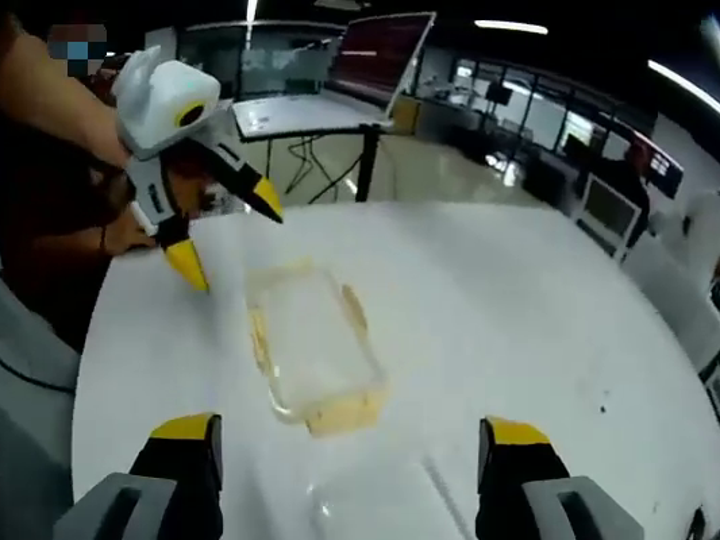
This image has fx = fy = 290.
In this image, the depth of the monitor seen at (381, 54) is roughly 45 centimetres.
The distance of the monitor seen at (381, 54) from the spot at pixel (508, 374) is about 58 centimetres.
The spot at pixel (372, 378) appears at a camera distance of 25 centimetres.
How much farther the spot at pixel (457, 177) is than the spot at pixel (253, 389) from the camera: 303 centimetres.
